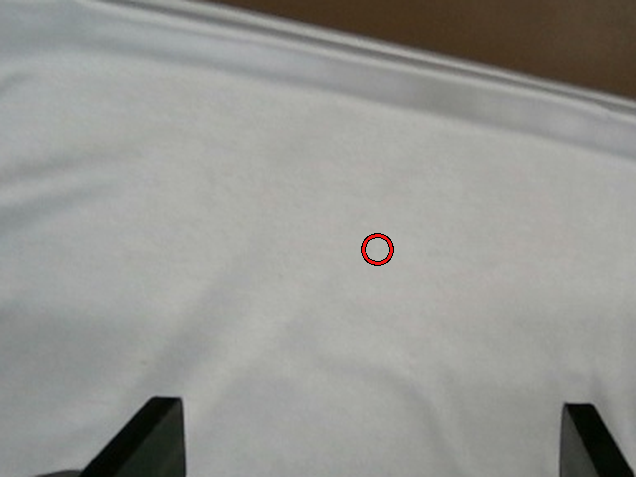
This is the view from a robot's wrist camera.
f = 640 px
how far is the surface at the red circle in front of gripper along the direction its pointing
0.28 m
